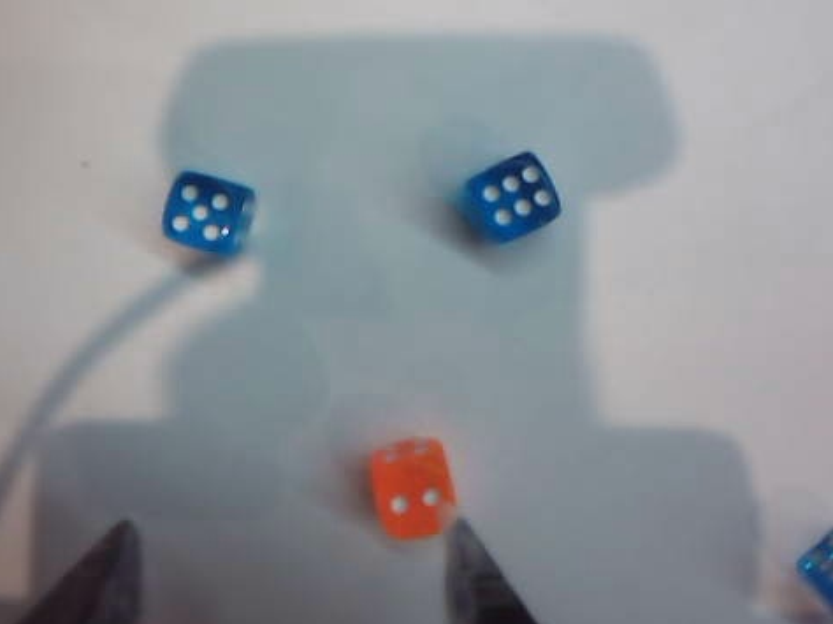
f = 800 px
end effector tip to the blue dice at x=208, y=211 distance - 49 mm
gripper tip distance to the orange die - 31 mm
